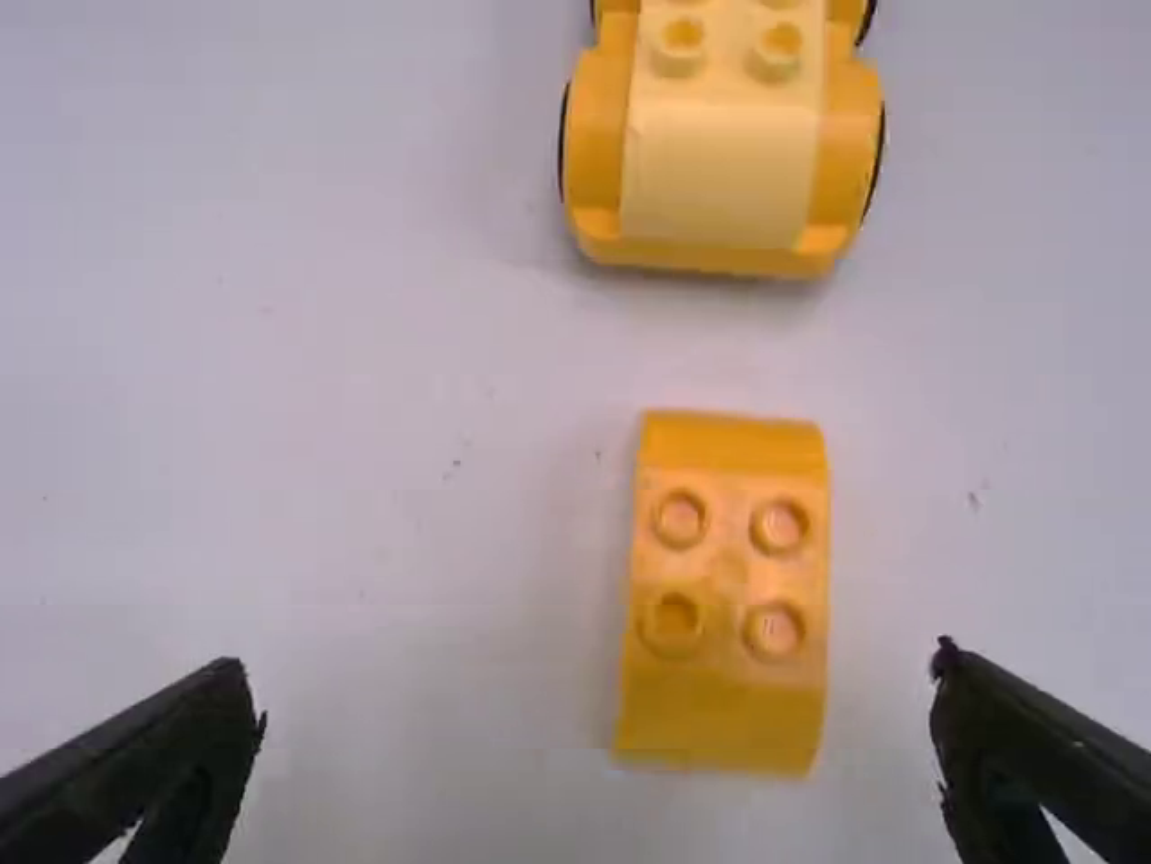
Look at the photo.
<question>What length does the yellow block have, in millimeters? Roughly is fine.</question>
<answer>~59 millimetres</answer>
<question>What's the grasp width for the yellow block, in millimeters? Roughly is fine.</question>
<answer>~31 millimetres</answer>
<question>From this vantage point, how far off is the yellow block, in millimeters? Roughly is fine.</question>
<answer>~110 millimetres</answer>
